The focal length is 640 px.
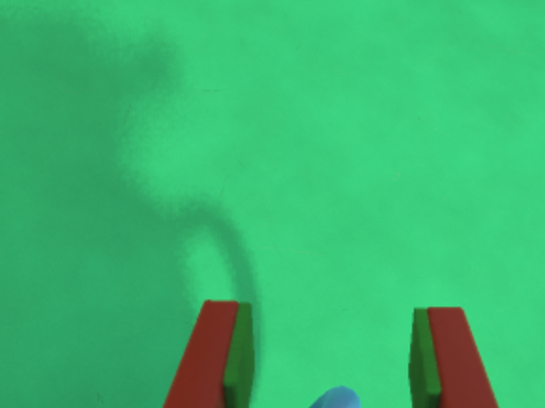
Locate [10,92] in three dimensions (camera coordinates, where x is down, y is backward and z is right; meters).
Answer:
(-0.049, -0.279, -0.114)

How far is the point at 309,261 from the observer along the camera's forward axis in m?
0.272

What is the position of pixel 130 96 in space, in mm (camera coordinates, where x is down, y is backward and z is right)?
(-50, -292, -65)

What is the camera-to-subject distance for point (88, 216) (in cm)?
25.9

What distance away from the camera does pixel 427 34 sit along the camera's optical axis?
36.2 cm

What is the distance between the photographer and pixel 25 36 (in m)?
0.295

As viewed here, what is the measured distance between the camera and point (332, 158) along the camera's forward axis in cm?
30.2

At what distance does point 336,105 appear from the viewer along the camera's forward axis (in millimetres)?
319

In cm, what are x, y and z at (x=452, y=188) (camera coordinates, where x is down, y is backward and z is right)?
(-0.8, -31.0, 8.9)

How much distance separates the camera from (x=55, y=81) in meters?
0.287

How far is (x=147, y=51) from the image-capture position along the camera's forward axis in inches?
12.12

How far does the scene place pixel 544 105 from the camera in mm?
355
